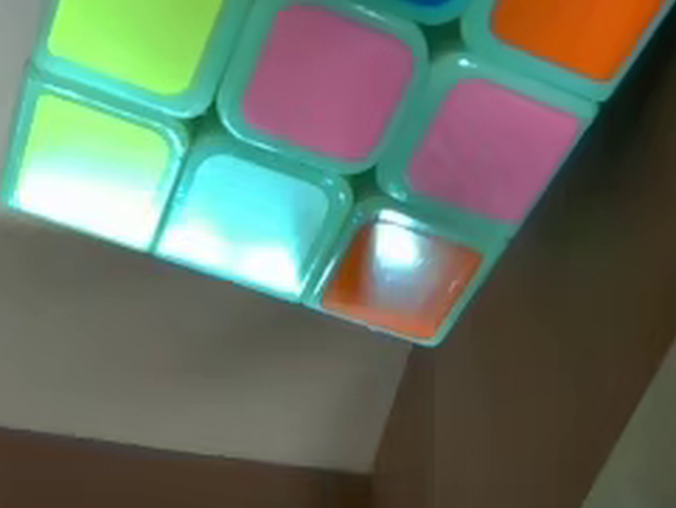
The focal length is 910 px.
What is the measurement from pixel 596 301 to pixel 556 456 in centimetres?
2.0

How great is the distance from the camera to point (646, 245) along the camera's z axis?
0.313 feet

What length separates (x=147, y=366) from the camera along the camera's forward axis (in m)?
0.19

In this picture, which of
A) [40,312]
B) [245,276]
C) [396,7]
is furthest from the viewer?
[40,312]

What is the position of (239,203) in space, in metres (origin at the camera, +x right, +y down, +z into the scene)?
(-0.011, -0.006, 0.102)

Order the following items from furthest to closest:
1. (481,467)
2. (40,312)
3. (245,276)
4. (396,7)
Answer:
(40,312)
(481,467)
(245,276)
(396,7)

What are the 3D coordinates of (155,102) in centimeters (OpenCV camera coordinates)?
(-1.9, -1.6, 9.4)

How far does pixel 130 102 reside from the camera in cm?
9.4

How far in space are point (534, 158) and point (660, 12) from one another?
0.064 ft

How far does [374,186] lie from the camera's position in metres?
0.10

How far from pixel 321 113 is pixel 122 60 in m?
0.02

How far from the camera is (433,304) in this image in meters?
0.11

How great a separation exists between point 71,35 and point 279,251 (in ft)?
0.11

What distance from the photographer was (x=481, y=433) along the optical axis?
14.0 cm

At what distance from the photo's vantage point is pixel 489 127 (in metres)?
0.10

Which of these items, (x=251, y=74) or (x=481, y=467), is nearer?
(x=251, y=74)

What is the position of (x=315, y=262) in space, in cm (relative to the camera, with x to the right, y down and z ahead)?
(-0.3, 0.1, 10.7)

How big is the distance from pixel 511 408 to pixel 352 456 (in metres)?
0.09

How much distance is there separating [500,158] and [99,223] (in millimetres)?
46

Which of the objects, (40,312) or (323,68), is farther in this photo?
(40,312)

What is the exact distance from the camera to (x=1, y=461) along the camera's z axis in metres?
0.20

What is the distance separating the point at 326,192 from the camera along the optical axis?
10.2 cm

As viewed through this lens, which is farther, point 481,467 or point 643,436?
point 481,467
